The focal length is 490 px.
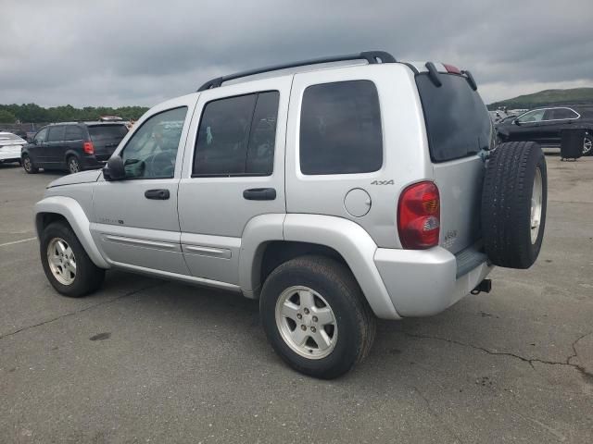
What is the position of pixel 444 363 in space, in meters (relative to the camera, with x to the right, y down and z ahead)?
(0.96, 0.92, 3.19)

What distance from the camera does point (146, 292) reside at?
4.74 m

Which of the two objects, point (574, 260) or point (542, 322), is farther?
point (574, 260)

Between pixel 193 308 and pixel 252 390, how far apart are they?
152cm

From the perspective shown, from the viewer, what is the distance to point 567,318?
12.4ft

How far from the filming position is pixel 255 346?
3.50m

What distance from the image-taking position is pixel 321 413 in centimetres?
269

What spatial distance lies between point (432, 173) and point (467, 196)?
18.2 inches

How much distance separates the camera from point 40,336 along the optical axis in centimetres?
379

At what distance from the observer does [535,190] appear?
10.7 feet

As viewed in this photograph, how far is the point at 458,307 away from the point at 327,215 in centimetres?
189

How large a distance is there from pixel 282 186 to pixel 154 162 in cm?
136

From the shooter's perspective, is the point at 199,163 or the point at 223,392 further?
the point at 199,163

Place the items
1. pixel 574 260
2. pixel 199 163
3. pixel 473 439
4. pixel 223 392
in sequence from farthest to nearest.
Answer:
pixel 574 260 → pixel 199 163 → pixel 223 392 → pixel 473 439

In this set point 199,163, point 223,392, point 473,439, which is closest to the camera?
point 473,439

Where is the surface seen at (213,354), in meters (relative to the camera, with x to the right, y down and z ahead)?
(-0.58, 0.92, 3.39)

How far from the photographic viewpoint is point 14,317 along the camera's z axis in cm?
419

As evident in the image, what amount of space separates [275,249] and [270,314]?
43cm

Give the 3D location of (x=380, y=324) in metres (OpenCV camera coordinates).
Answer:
(0.66, 0.81, 3.85)

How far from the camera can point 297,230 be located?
9.44 ft

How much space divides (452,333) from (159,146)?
8.70 feet

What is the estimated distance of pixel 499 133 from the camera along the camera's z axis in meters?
4.31

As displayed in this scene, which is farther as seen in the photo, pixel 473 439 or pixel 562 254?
pixel 562 254
